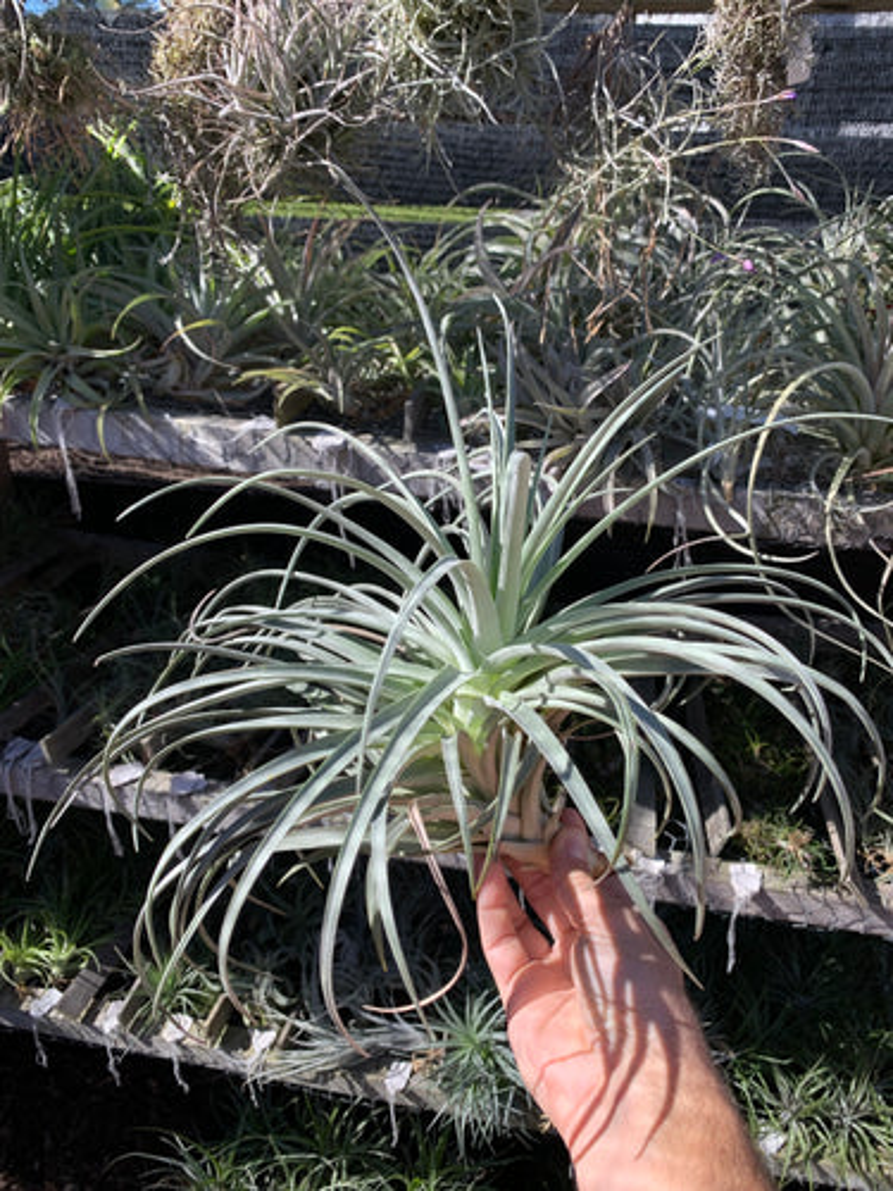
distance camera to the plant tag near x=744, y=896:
133 centimeters
